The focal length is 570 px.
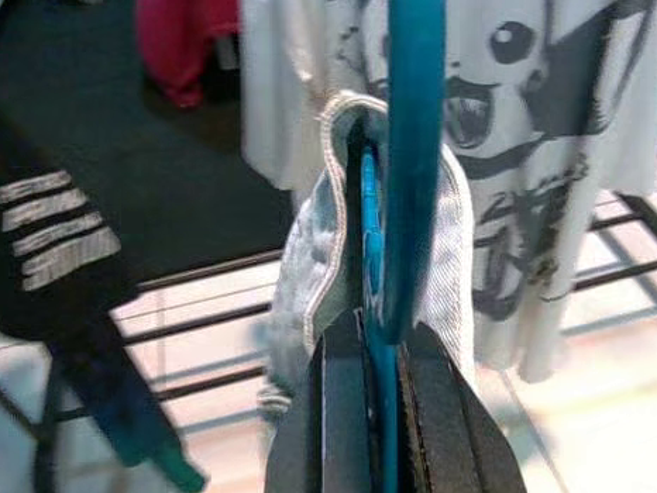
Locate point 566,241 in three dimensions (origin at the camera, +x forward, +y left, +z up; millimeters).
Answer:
(537, -223, 5)

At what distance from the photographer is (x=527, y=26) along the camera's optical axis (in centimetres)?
43.3

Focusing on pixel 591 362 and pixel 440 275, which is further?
pixel 591 362

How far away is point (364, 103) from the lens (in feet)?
0.43

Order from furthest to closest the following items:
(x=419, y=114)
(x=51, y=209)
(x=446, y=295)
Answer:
(x=51, y=209), (x=446, y=295), (x=419, y=114)

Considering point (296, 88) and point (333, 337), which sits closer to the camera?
point (333, 337)

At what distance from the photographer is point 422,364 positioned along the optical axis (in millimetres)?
83

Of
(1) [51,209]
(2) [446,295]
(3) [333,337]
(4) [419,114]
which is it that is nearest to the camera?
(4) [419,114]

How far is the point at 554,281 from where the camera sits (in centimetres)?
57.8

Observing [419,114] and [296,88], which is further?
[296,88]

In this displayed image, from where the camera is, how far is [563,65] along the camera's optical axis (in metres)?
0.44

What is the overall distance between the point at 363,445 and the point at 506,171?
1.572ft

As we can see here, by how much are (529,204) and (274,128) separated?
0.833 feet

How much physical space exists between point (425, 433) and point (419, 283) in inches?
0.80

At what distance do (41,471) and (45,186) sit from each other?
464 mm

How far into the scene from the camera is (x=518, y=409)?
2.910 feet

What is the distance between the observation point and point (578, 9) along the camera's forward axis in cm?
41.0

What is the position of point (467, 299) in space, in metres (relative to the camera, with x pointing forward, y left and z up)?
(0.125, -0.030, -0.011)

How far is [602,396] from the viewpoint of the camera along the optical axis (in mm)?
899

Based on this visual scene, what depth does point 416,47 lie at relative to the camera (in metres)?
0.06

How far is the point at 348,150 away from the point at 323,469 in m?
0.08

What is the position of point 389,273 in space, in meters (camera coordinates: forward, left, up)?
(0.067, -0.007, -0.003)

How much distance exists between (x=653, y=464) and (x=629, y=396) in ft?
0.35
